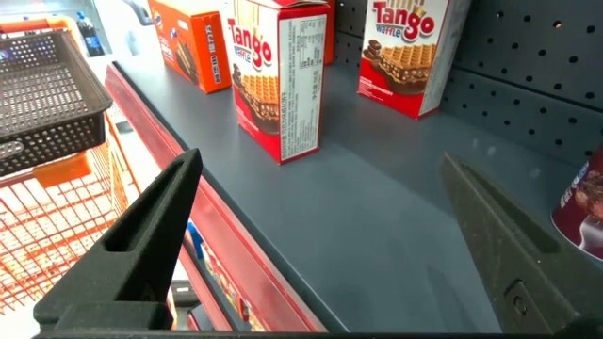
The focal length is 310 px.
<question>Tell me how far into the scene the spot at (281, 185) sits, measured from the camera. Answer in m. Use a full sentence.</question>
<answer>The depth of the spot at (281, 185) is 0.266m.</answer>
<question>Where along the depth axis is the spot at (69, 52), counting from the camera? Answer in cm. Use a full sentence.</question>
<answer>The camera sees the spot at (69, 52) at a depth of 64.1cm.</answer>
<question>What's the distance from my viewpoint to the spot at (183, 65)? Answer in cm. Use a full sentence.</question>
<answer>The spot at (183, 65) lies at roughly 41.2cm from the camera.</answer>
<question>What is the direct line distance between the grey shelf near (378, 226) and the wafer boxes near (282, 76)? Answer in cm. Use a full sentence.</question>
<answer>The direct distance between the grey shelf near (378, 226) and the wafer boxes near (282, 76) works out to 13.2cm.</answer>
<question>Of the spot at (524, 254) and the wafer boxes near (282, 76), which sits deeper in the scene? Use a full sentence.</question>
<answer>Of the spot at (524, 254) and the wafer boxes near (282, 76), the more remote from the camera is the wafer boxes near (282, 76).</answer>
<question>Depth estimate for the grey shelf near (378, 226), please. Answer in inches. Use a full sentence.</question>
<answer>Along the camera's viewing axis, the grey shelf near (378, 226) is 9.2in out.</answer>
